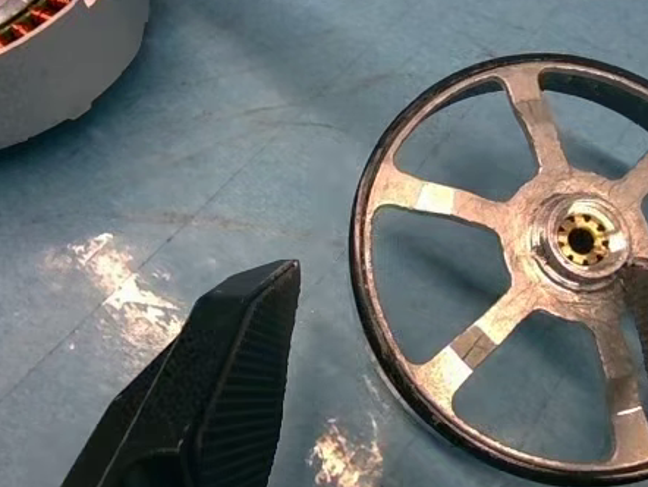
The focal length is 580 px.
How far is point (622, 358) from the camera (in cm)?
11.4
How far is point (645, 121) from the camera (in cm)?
12.9
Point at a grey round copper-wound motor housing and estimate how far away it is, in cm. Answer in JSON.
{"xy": [37, 37], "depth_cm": 12.2}
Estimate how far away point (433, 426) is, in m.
0.116
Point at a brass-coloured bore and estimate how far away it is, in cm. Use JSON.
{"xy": [584, 235], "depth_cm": 12.0}
